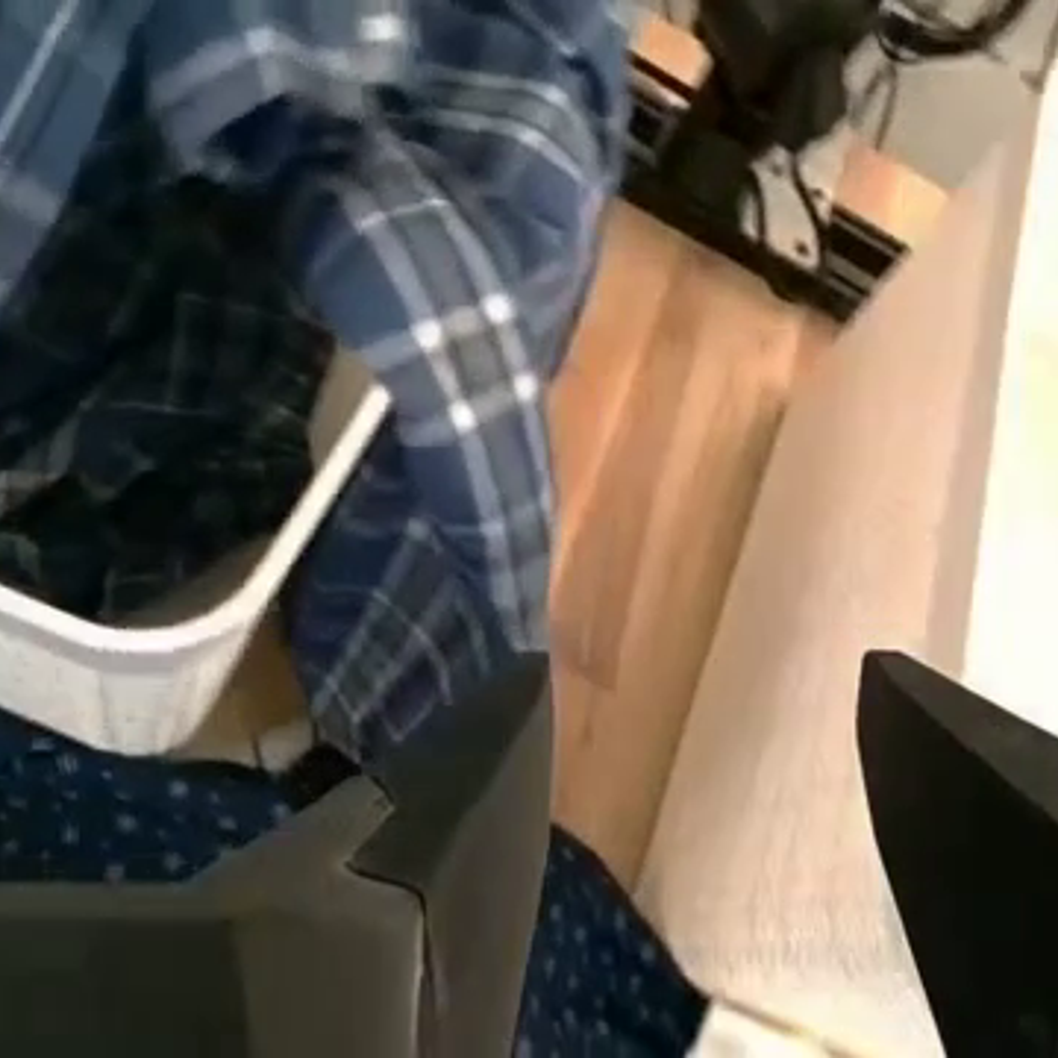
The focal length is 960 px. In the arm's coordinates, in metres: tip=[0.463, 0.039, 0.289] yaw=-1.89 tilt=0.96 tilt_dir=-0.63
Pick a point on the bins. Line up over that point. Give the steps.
Bins: at (862, 530)
Going straight down, the gripper lands at: (320, 963)
Offset right in the image ≈ 0.139 m
Offset up in the image ≈ 0.127 m
Image right, in the arm's axes = (cos(yaw), sin(yaw)) = (cos(-1.89), sin(-1.89)) = (-0.314, -0.949)
Image up, in the arm's axes = (-sin(yaw), cos(yaw)) = (0.949, -0.314)
Move = offset right * image right + offset up * image up = 0.139 * (-0.314, -0.949) + 0.127 * (0.949, -0.314) = (0.077, -0.172) m
Goal = tip + move = (0.463, 0.039) + (0.077, -0.172) = (0.540, -0.133) m
Distance to move = sqrt(0.077^2 + (-0.172)^2) = 0.188 m
Lined up before moving (within 0.02 m)? 0.188 >= 0.02, so no
